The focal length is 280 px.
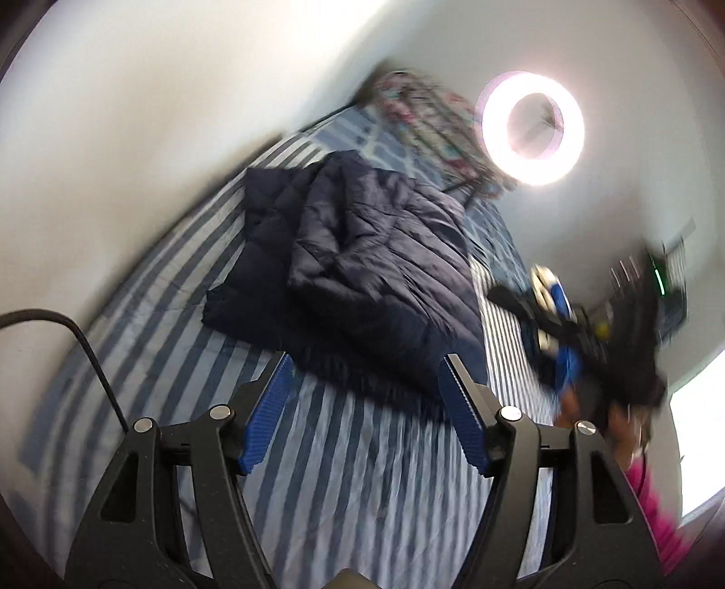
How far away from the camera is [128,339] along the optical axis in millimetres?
151

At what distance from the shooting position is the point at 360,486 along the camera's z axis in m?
0.192

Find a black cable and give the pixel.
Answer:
[86, 349]

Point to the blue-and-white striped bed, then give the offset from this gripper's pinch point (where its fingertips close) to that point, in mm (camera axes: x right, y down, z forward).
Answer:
(358, 490), offset (-4, 138, 59)

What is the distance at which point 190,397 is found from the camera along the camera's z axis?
0.162 metres

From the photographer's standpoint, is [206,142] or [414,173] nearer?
[206,142]

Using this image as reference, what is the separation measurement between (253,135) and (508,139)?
47.4cm

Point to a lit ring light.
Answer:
(533,129)

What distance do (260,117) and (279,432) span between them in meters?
0.389

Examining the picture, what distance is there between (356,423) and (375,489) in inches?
2.60

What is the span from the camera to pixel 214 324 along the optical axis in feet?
0.654

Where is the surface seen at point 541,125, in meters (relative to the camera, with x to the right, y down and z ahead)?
(0.376, -0.340, 0.419)

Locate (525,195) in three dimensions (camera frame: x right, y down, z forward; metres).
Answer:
(1.038, -0.586, 1.488)

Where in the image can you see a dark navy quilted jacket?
(363, 267)

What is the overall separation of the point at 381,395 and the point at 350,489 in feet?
0.305

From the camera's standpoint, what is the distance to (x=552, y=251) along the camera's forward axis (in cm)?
170.7

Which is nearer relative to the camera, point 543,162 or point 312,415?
point 312,415

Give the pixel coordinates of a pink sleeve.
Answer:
(653, 503)

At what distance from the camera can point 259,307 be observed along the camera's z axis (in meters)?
0.211

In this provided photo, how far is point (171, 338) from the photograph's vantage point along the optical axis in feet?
0.572

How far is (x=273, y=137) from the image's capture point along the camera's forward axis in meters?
0.440

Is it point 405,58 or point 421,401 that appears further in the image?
point 405,58

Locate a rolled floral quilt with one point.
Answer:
[422,108]
